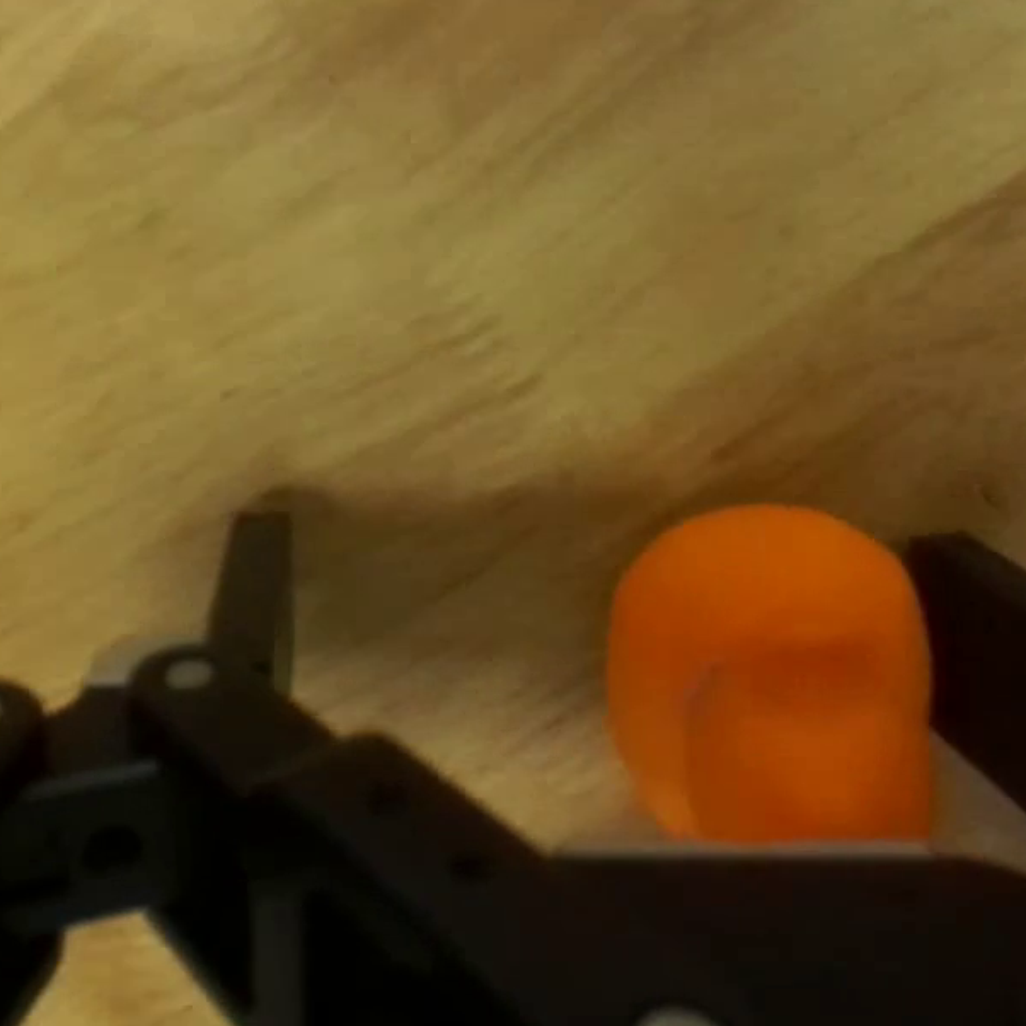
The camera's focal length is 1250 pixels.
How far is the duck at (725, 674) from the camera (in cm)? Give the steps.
Physical size ≈ 3.6 cm
Endpoints: (606, 677), (930, 670)
Size in pixels = √((930 - 606)² + (677 - 670)²) = 324 px
Depth = focal length · physical size / size in pixels = 1250 · 3.6 / 324 = 13.9 cm
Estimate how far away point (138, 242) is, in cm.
16.0
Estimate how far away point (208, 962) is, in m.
0.111
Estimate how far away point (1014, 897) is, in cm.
9.1
